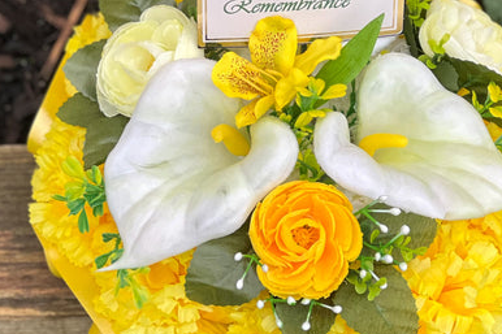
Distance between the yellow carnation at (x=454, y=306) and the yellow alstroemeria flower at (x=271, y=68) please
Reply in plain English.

A straight line from the yellow carnation at (x=454, y=306) to the yellow alstroemeria flower at (x=271, y=68) would be 14 centimeters long.

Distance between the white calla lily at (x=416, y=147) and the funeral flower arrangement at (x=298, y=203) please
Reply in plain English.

A straight line from the white calla lily at (x=416, y=147) to the funeral flower arrangement at (x=298, y=203) would be 6 centimeters long.

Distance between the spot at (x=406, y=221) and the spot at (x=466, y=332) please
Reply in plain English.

A straight line from the spot at (x=406, y=221) to the spot at (x=466, y=332) would be 6 centimeters long.

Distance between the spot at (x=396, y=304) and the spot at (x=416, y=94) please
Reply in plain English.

A straight line from the spot at (x=396, y=304) to the spot at (x=416, y=94) would be 9 centimeters long.

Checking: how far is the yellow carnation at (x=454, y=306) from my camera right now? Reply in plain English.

The distance between the camera and the yellow carnation at (x=454, y=306) comes out to 55 centimeters.

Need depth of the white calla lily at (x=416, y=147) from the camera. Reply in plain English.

By my estimate, the white calla lily at (x=416, y=147) is 52 centimeters from the camera.

